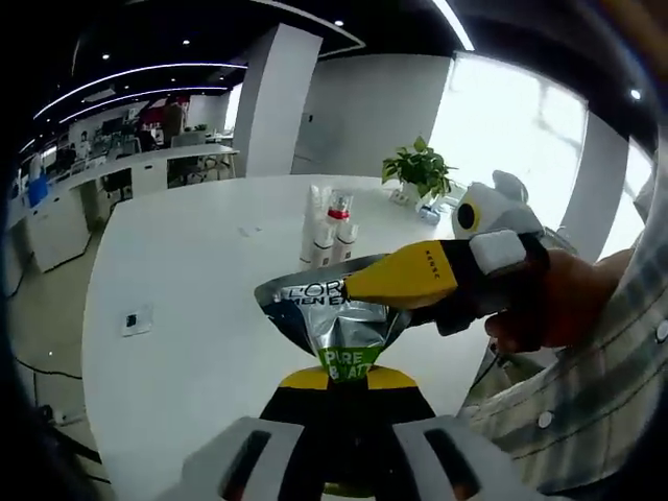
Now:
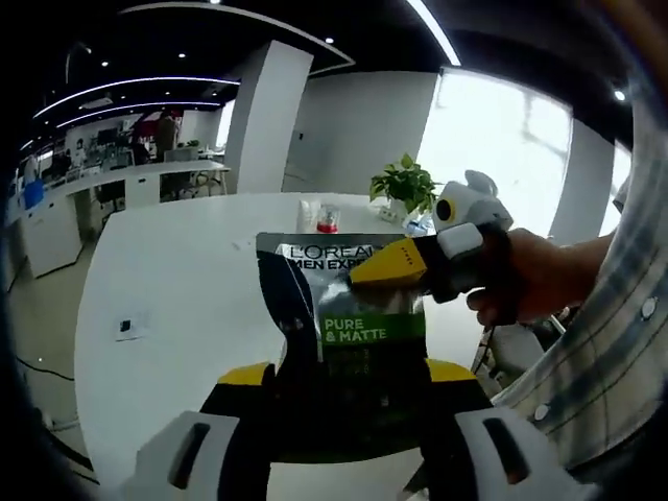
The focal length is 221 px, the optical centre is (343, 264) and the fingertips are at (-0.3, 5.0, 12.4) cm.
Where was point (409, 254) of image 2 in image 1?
[435, 263]
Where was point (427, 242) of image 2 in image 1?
[458, 250]
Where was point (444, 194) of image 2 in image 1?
[467, 197]
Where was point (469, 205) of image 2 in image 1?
[497, 213]
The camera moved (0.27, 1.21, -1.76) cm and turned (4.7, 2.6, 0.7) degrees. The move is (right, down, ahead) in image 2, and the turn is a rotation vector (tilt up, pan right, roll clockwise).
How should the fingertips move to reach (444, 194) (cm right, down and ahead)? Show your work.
In image 1: (467, 197)
Lens distortion: too large to triangulate
Depth by eye ≈ 20.0 cm
Right of the camera ≈ 10.2 cm
Down from the camera ≈ -7.1 cm
Offset = (right, down, depth) − fingertips = (10.2, -7.1, 20.0) − (-0.3, 5.0, 12.4) = (10.5, -12.1, 7.6) cm
If I closed now, would that point be between the fingertips? no
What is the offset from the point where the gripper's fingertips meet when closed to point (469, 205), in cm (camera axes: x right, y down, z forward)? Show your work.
In image 1: (497, 213)
Lens distortion: too large to triangulate
Depth by eye ≈ 16.9 cm
Right of the camera ≈ 11.2 cm
Down from the camera ≈ -5.3 cm
Offset = (right, down, depth) − fingertips = (11.2, -5.3, 16.9) − (-0.3, 5.0, 12.4) = (11.5, -10.3, 4.5) cm
If I closed now, would that point be between the fingertips? no
